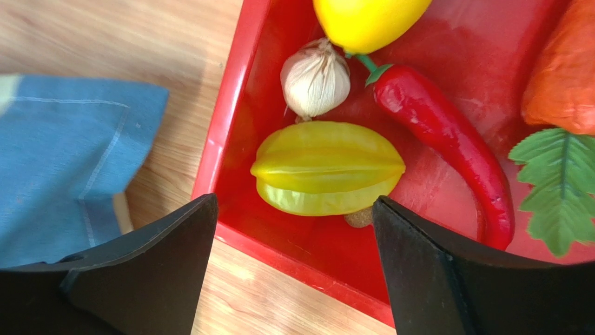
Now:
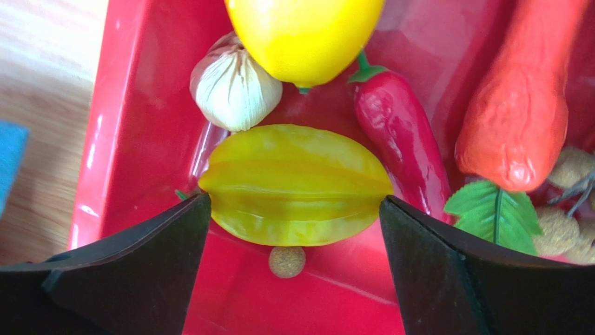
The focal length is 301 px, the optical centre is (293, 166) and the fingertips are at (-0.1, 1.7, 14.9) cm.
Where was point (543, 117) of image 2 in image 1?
out of view
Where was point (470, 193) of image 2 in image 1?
[536, 141]
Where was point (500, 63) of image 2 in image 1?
[570, 16]
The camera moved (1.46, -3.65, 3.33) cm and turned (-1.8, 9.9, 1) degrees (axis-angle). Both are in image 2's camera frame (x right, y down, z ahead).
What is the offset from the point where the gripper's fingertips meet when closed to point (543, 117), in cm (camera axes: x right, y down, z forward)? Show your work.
Match in image 1: out of view, so can't triangulate
Estimated depth ~ 13.5 cm
Right of the camera ~ 11.4 cm
Down from the camera ~ -2.3 cm
From the fingertips = (right, down, depth) - fingertips = (11.4, -2.3, 13.5) - (-0.1, 1.7, 14.9) = (11.5, -4.0, -1.4) cm
Between the fingers? no
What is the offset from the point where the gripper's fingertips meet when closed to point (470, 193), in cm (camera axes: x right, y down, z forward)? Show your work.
Match in image 1: (536, 141)
Lens distortion: small
Without the rotation = (536, 141) rotated by (1.8, -9.9, -1) degrees = (460, 131)
Disparity in y = 131 - 193 = -62 px
Pixels from centre = 131 - 166 = -35 px
Depth = (focal length * move down - pixels from centre * move ahead) / disparity = (301 * (-3.65) - (-35) * 3.33) / (-62) = (-1098.65 - (-116.55)) / (-62) = -982.1 / (-62) = 15.8 cm
Right of the camera = (x - centre x) * depth / focal length = (470 - 293) * 15.8 / 301 = 9.3 cm
Down from the camera = (y - centre y) * depth / focal length = (193 - 166) * 15.8 / 301 = 1.4 cm
From the fingertips = (right, down, depth) - fingertips = (9.3, 1.4, 15.8) - (-0.1, 1.7, 14.9) = (9.4, -0.3, 0.9) cm
Between the fingers? no
